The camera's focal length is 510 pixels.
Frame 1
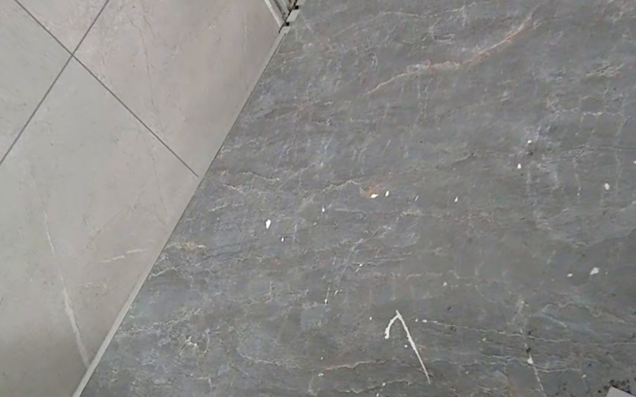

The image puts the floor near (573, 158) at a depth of 43.1 centimetres.
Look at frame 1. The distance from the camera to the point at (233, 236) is 59.9 centimetres.
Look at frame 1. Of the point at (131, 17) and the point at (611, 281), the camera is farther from the point at (131, 17).
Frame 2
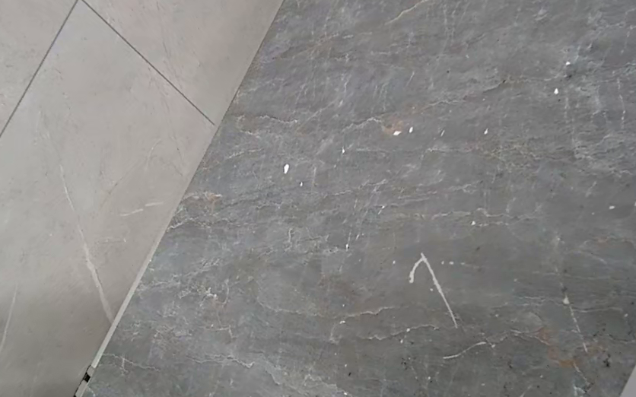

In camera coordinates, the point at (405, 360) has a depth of 38.1 centimetres.
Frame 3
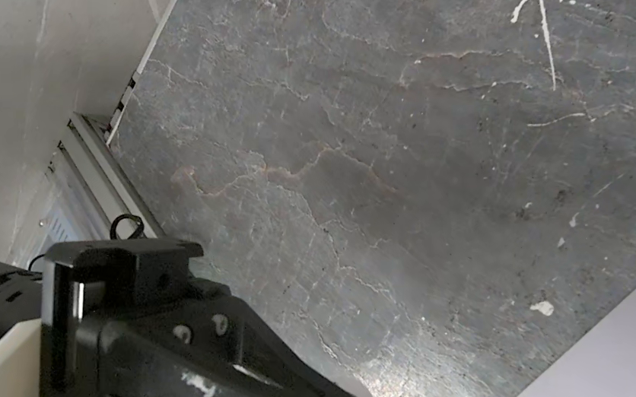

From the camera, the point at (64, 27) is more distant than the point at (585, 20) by 28.8 centimetres.
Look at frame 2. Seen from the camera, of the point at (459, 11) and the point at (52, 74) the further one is the point at (52, 74).
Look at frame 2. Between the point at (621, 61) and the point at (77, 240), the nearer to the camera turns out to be the point at (621, 61).
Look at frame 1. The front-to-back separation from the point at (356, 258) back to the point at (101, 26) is 17.6 centimetres.
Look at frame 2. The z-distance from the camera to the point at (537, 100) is 43.0 centimetres.
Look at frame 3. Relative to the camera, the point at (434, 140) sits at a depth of 37.3 centimetres.
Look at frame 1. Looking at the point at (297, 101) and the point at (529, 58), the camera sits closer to the point at (529, 58).
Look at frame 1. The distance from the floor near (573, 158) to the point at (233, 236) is 36.0 centimetres.
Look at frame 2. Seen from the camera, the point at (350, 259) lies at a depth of 45.7 centimetres.
